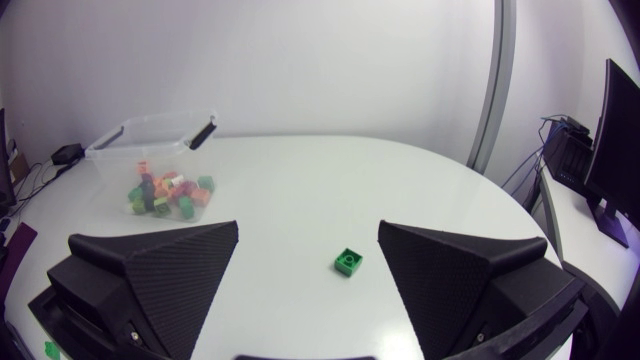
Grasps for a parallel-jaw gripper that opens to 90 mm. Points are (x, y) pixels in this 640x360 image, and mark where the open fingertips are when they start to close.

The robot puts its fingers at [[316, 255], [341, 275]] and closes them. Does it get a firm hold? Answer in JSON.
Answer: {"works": false, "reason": "finger_hits_object"}

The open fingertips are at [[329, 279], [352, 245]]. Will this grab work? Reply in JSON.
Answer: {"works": true}

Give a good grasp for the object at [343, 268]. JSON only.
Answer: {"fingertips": [[334, 256], [363, 273]]}

